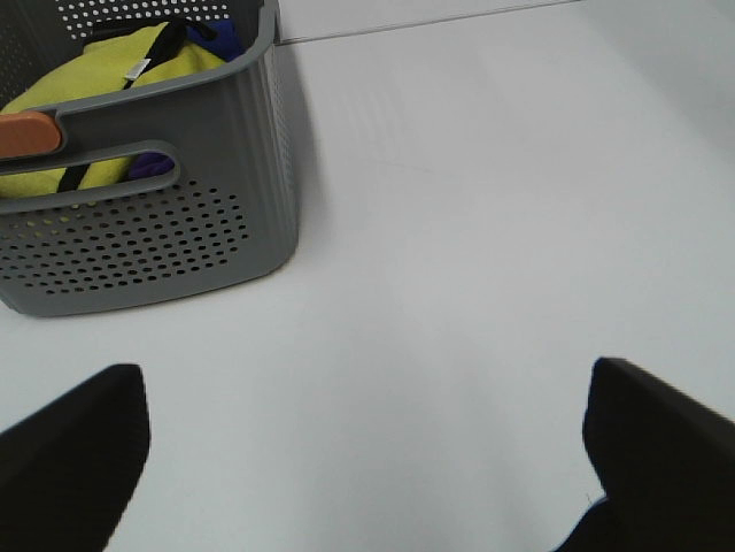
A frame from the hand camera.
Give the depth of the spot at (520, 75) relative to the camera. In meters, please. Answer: 0.590m.
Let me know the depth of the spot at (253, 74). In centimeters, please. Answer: 31.0cm.
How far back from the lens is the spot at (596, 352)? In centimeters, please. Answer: 38.3cm.
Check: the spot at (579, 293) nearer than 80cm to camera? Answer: Yes.
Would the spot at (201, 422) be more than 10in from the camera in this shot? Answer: Yes.
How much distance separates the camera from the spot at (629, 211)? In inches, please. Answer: 18.3in.
